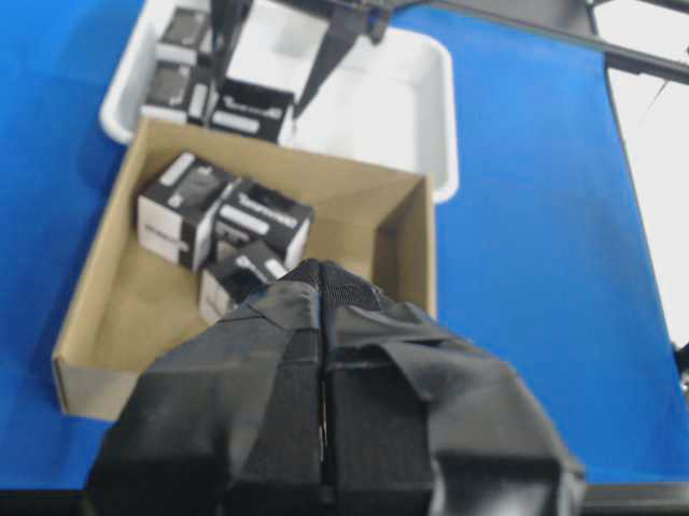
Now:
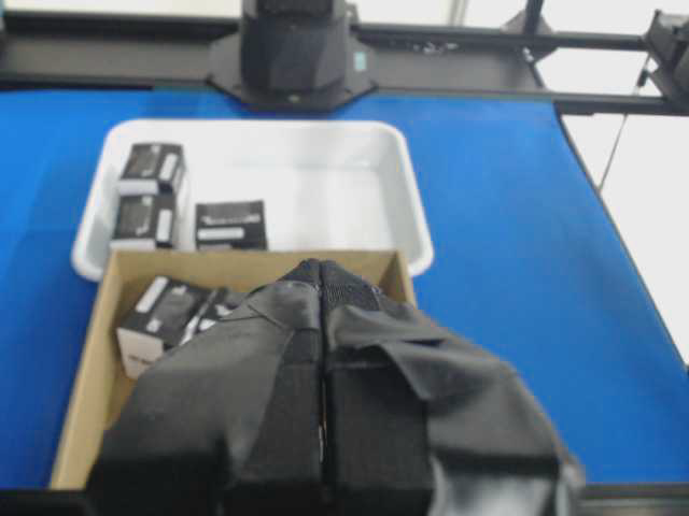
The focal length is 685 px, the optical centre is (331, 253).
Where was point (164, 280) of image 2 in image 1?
[190, 157]
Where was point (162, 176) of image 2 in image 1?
[202, 48]
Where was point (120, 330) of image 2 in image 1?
[140, 198]
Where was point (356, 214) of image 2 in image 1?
[387, 127]
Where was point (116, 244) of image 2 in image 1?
[148, 110]
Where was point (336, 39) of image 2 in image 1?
out of view
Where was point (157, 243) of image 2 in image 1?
[189, 118]
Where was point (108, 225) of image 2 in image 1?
[141, 87]
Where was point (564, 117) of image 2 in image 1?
[610, 71]
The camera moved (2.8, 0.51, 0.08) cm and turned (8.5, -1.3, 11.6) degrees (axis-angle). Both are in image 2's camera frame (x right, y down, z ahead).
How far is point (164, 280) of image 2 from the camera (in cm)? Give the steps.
Same point in image 1: (190, 157)
Lens distortion: small
Corrected for the turn = (190, 157) rotated by (-8.5, 1.3, -11.6) degrees = (201, 287)
Parallax in x = 201 − 164 = 37 px
Pixels from centre = 201 − 331 = -130 px
Depth = (focal length × move right − pixels from centre × move ahead) ÷ parallax = (685 × 2.8 − (-130) × 0.08) ÷ 37 = (1918 − (-10.4)) ÷ 37 = 1928.4 ÷ 37 = 52.1 cm
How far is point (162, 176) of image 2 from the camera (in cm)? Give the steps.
Same point in image 1: (202, 48)
Lens distortion: small
Corrected for the turn = (202, 48) rotated by (-8.5, 1.3, -11.6) degrees = (194, 182)
Parallax in x = 194 − 162 = 32 px
Pixels from centre = 194 − 331 = -137 px
Depth = (focal length × move right − pixels from centre × move ahead) ÷ parallax = (685 × 2.8 − (-137) × 0.08) ÷ 32 = (1918 − (-10.96)) ÷ 32 = 1928.96 ÷ 32 = 60.3 cm
